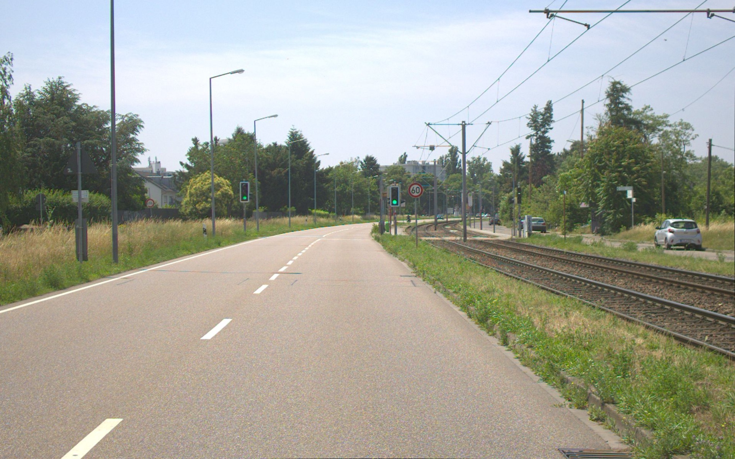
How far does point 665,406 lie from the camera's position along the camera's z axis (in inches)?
368

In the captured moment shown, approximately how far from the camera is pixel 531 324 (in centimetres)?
1549

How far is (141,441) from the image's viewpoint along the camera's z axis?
347 inches

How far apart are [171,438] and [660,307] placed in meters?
18.2

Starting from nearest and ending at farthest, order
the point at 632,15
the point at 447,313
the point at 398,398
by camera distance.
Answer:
the point at 398,398 → the point at 447,313 → the point at 632,15

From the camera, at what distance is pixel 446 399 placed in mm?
11027

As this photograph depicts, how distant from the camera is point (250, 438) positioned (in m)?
8.96

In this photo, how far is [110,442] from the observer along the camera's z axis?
8.75 metres

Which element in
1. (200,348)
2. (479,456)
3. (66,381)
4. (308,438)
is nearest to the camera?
(479,456)

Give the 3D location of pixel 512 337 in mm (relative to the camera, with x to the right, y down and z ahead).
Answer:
(1690, 1283, 15061)

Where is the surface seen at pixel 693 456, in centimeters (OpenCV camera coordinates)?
(190, 133, 758)

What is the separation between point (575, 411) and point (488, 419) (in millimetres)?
831

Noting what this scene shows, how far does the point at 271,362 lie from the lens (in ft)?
44.6

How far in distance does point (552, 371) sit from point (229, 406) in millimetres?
3263

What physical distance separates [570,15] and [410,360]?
14850 millimetres

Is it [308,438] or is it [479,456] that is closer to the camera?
[479,456]

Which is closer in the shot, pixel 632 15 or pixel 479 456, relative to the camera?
pixel 479 456

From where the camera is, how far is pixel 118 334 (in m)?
16.5

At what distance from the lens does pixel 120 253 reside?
38409 mm

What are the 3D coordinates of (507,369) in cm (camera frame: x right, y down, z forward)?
(143, 144, 1316)

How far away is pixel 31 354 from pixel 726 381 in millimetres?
7303

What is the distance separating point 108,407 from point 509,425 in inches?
126

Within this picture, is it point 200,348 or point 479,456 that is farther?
point 200,348
